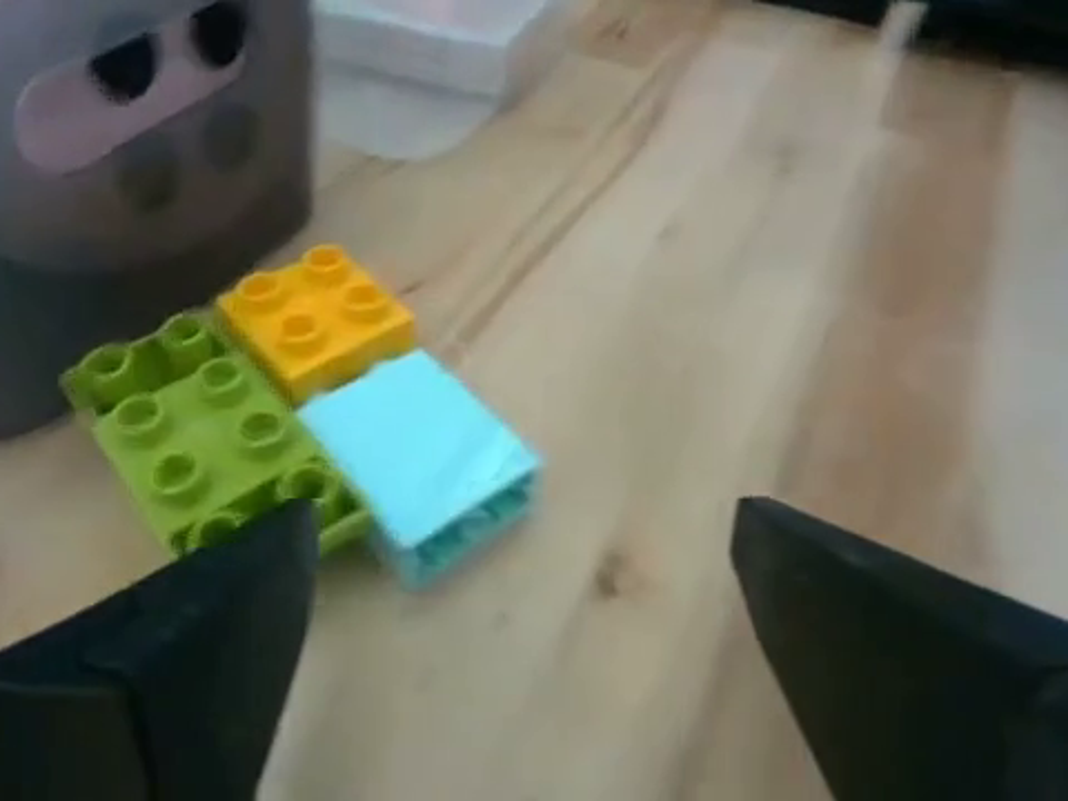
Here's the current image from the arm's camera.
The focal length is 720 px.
How much is the width of the yellow block at (321, 323)? Just about 3.2 cm.
In the real world, how wide is the long blue block at (434, 459)? 3.1 cm or so.
Report the longest visible dimension of the long blue block at (434, 459). Best guess, 4.3 cm.
